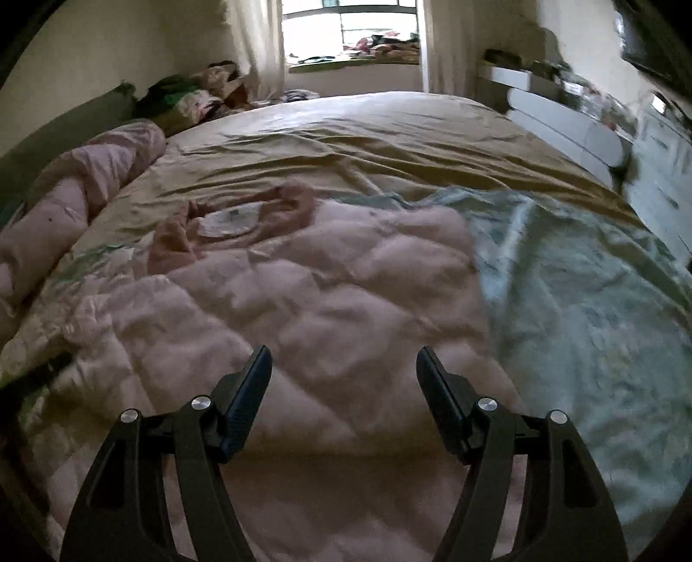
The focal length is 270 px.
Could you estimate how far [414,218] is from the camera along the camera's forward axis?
0.23m

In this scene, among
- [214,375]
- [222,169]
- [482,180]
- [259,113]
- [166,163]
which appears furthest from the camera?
[259,113]

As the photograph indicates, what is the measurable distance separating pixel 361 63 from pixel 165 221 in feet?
8.20

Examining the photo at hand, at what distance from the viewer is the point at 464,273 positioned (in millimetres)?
183

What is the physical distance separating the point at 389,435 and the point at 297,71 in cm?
278.2

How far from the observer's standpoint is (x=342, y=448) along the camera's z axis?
0.13 m

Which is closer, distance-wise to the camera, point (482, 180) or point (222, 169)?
point (482, 180)

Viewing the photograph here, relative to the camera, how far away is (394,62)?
178.9 cm

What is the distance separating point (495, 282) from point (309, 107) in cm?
117.0

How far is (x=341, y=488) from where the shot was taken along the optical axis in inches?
4.75

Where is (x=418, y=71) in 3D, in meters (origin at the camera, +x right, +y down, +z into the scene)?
(0.684, -1.976, 1.827)

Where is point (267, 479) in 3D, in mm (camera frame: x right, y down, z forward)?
(-48, 121, 126)

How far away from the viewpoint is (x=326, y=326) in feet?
0.58

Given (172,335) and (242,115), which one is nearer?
(172,335)

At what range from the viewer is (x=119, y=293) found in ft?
0.71

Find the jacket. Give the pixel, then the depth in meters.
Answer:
[302,276], 0.202 meters

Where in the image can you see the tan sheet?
(368,134)

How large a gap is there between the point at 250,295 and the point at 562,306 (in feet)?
0.97

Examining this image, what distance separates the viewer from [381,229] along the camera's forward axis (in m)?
0.22
